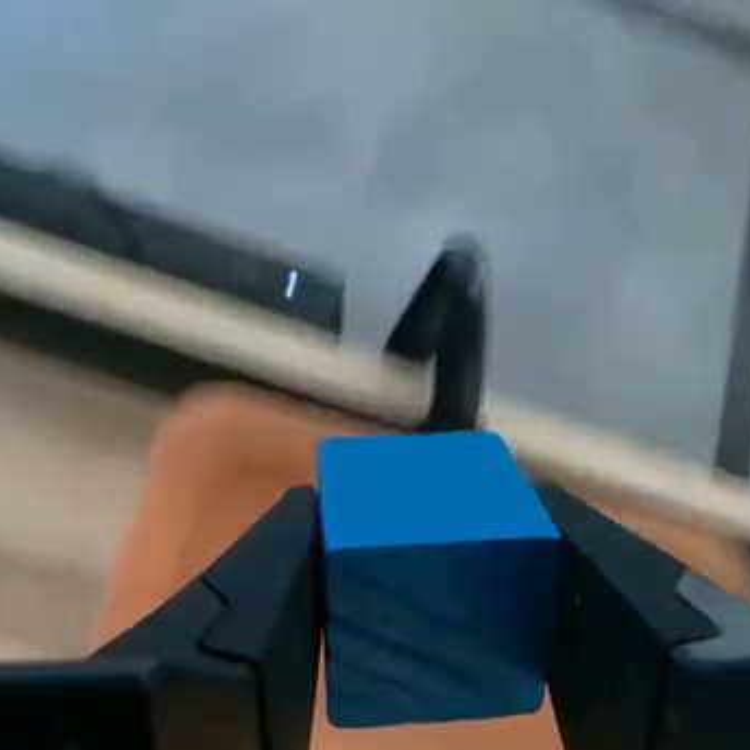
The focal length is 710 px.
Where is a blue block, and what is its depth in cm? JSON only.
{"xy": [441, 537], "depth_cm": 8.5}
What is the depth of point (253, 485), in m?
0.27
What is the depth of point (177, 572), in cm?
25.7
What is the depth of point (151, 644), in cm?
6.2
